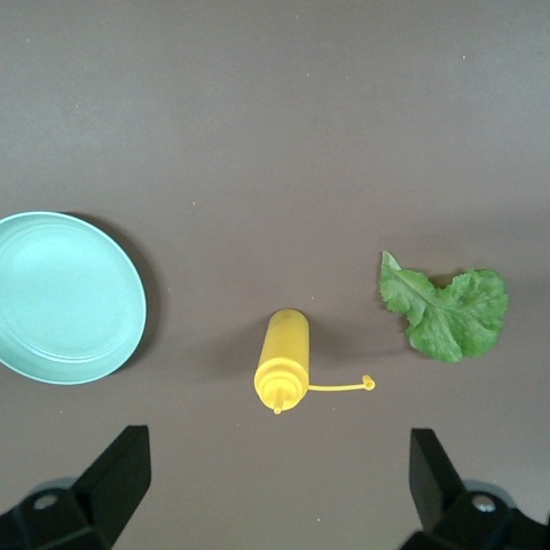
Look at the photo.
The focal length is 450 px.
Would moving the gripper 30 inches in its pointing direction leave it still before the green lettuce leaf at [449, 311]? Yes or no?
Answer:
no
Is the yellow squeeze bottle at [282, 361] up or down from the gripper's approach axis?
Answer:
down
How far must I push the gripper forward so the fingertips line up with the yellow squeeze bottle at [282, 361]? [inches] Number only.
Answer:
8.5
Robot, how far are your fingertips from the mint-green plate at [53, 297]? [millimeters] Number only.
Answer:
439
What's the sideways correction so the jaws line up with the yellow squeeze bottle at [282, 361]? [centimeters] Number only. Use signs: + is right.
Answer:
-1.4
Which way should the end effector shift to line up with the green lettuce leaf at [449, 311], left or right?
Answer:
right
